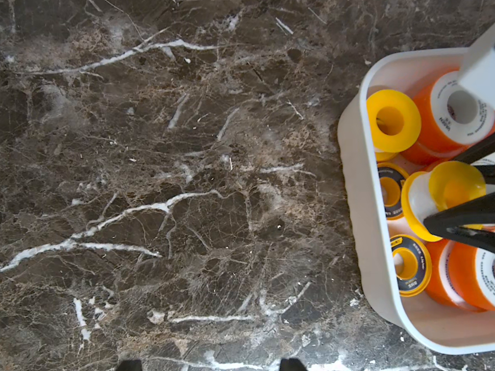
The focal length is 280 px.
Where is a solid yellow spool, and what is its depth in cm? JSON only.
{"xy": [392, 112], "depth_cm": 27.2}
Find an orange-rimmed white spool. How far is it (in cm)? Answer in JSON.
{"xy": [458, 119], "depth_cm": 28.2}
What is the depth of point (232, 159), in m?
0.30
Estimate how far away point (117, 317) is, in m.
0.27
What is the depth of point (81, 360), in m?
0.27
